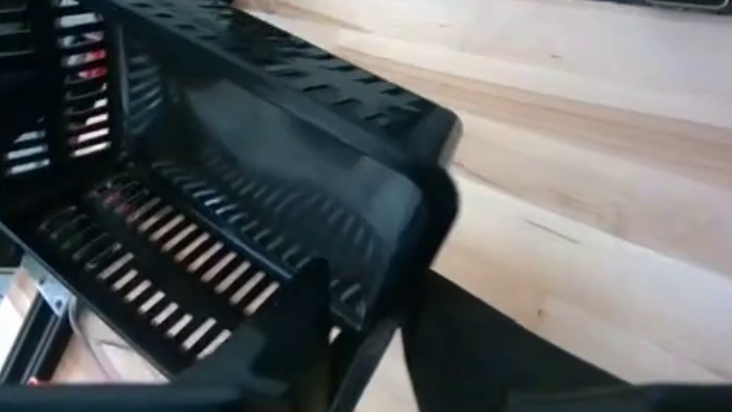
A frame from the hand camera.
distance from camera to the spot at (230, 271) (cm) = 16.2
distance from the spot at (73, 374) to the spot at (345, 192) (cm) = 52.1
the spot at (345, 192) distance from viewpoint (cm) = 14.6
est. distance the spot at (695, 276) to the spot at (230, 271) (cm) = 24.7
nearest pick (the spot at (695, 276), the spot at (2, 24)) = spot at (2, 24)
